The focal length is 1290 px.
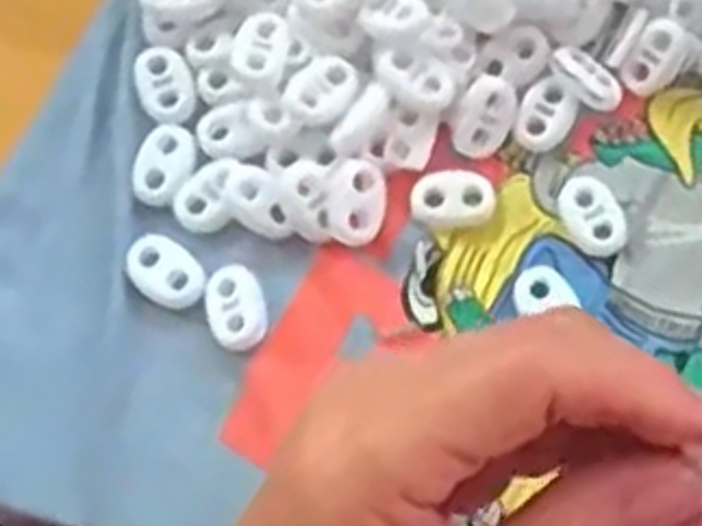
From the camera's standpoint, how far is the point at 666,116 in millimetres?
346

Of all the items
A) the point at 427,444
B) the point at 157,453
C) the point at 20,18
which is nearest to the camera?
the point at 427,444

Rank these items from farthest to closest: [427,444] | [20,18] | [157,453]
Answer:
[20,18] → [157,453] → [427,444]

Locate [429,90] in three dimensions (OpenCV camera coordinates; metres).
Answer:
(0.021, -0.046, 0.346)

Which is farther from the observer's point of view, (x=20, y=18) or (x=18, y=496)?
(x=20, y=18)

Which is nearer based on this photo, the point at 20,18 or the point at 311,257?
the point at 311,257

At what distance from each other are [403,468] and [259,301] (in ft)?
0.351

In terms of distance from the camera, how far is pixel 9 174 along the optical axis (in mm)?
373

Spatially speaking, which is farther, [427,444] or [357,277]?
[357,277]

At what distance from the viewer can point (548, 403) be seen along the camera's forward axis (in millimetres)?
246

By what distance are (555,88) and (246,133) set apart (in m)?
0.084

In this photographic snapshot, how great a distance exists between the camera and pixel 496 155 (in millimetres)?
351

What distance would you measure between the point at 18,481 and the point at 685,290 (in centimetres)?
17.9

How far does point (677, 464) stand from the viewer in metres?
0.256

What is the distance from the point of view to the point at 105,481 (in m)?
0.347

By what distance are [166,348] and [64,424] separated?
0.032 meters

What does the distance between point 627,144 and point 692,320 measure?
0.171ft

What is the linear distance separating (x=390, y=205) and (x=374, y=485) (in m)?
0.115

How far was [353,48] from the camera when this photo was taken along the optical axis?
35.6 cm

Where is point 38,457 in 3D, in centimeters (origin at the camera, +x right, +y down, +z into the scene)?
(-7.8, 5.0, 35.3)

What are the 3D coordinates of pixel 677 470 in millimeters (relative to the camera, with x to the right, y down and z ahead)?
(66, 42, 256)

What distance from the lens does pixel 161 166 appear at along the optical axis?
0.363m

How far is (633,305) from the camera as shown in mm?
336
